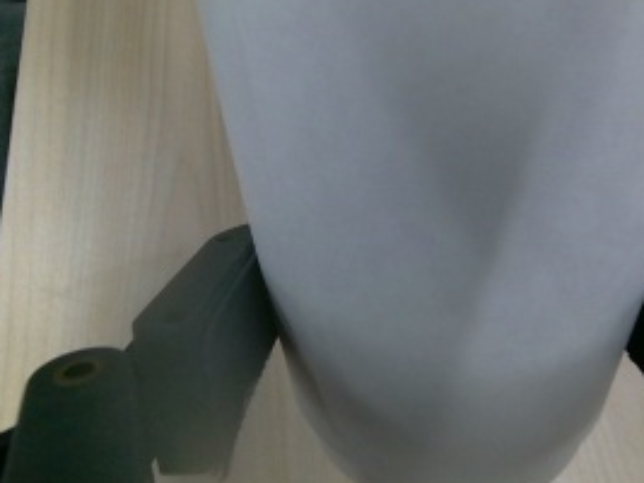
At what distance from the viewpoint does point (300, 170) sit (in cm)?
5.9

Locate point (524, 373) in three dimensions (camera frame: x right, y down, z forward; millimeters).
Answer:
(28, 18, 69)

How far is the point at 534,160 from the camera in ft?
0.162

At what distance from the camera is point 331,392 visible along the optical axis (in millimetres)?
83

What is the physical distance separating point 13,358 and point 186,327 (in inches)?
6.67

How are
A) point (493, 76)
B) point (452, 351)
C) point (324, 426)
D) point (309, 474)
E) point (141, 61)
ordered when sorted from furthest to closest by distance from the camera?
point (141, 61) → point (309, 474) → point (324, 426) → point (452, 351) → point (493, 76)

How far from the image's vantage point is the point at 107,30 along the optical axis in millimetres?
246

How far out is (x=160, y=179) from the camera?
0.223m

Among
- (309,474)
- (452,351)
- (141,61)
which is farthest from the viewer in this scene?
(141,61)

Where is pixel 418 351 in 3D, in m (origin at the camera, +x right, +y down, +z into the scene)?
(0.013, 0.014, 0.068)

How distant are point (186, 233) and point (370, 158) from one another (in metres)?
0.173

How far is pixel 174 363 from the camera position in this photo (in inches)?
2.82

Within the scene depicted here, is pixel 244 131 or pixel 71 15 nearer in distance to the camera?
pixel 244 131

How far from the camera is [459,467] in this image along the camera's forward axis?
8.2 cm

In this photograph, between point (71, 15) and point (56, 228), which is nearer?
point (56, 228)

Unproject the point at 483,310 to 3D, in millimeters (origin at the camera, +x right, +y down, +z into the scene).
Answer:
(20, 8, 62)

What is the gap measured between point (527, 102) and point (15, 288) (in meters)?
0.219

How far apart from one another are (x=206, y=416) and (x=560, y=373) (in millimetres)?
50

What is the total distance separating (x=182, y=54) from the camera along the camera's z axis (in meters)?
0.239

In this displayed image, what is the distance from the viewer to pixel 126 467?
0.055 meters

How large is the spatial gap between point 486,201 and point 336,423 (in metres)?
0.052

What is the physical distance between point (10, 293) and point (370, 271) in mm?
197

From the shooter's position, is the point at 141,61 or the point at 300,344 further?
the point at 141,61
